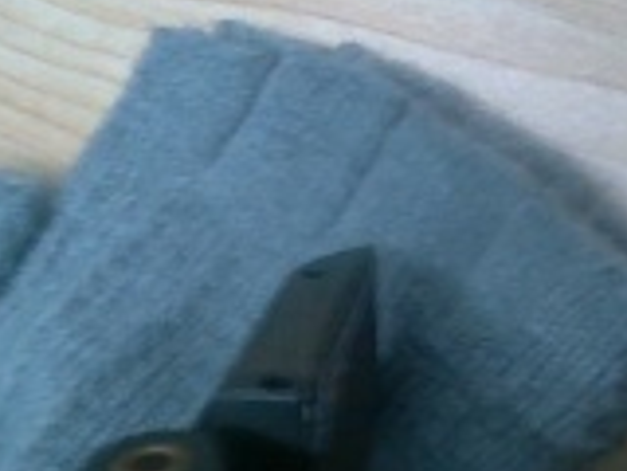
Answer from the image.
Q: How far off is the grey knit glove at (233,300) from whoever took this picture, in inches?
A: Close to 4.3 in.
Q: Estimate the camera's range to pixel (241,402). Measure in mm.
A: Looks like 70 mm.
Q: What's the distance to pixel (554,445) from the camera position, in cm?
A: The camera is 8.6 cm from pixel (554,445).
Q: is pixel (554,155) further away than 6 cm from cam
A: yes
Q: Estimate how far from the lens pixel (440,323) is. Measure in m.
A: I'd say 0.094 m.
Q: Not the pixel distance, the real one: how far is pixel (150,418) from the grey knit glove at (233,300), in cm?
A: About 1.7 cm apart.
